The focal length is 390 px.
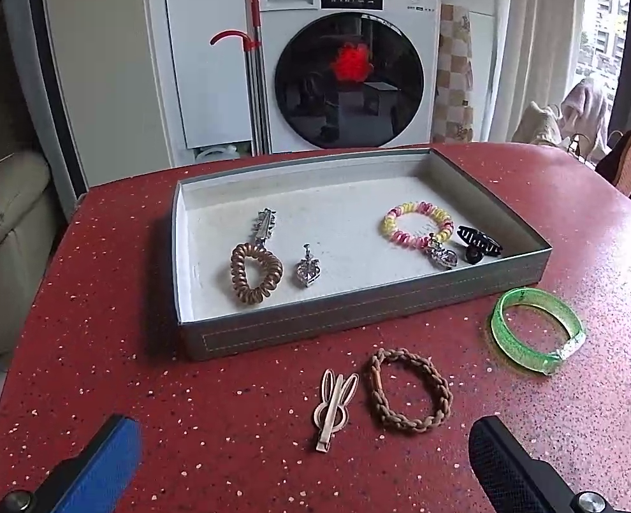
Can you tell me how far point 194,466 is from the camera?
7.16 inches

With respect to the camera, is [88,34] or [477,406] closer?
[477,406]

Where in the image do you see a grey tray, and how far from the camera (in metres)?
[351, 318], 0.254 metres

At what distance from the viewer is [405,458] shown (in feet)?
0.607

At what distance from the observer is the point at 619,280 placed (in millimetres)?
301

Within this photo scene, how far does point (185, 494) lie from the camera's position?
0.553ft

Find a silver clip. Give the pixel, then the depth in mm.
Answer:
(265, 226), 343 mm

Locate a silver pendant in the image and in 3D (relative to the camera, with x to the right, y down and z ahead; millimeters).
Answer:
(306, 267), at (-7, 9, 301)

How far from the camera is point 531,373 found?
22.6 centimetres

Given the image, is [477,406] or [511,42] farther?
[511,42]

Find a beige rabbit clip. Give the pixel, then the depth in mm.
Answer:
(333,408), 208 mm

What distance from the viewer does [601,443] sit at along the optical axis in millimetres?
177

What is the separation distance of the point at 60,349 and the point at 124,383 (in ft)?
0.248

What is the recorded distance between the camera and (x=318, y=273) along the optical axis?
297 millimetres

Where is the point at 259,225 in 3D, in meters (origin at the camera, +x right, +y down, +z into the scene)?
(-0.049, -0.027, 0.345)

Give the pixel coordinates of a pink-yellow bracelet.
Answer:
[418,226]

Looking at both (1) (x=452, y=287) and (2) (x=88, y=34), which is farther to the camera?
(2) (x=88, y=34)

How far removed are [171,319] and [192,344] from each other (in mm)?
55

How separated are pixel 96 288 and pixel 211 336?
0.151m

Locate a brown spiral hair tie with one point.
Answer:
[253, 274]

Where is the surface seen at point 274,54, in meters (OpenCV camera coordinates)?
(-0.119, -0.620, 1.085)

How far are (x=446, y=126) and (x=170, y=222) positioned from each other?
1262mm

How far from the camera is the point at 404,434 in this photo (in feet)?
0.645
